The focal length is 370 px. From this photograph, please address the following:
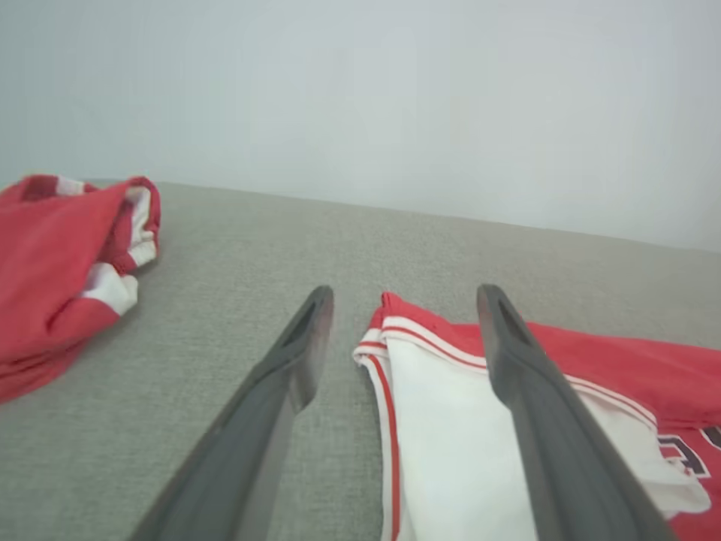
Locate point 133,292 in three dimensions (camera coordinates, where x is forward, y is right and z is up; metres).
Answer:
(0.227, -0.133, -0.013)

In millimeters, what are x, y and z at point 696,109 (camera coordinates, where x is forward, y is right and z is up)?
(500, 523, 255)

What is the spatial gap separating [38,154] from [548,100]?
2.357 feet

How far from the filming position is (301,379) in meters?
0.08

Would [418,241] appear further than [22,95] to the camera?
No

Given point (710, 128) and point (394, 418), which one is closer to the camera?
point (394, 418)

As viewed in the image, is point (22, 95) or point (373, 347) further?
point (22, 95)

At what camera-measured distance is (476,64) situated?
478 mm

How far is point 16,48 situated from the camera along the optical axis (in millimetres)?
471

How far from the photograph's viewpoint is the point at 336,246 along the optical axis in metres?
0.32

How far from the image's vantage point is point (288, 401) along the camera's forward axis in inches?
3.02

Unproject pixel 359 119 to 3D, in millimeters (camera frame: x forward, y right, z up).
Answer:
(515, 1, 210)

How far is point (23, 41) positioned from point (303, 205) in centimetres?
41.3

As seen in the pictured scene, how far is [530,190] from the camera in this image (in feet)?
1.86

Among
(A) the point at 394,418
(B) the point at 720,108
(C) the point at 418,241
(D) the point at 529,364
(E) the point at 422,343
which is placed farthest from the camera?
(B) the point at 720,108

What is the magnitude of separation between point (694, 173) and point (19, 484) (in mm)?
859

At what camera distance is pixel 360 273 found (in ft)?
0.94

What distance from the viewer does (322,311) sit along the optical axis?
9.7cm

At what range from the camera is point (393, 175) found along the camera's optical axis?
0.56 m

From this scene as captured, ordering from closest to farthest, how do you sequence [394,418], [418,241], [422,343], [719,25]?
[394,418], [422,343], [418,241], [719,25]

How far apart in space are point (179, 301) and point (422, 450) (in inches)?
7.02

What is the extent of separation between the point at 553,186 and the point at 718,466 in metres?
0.48

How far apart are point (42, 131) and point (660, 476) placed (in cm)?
73.7
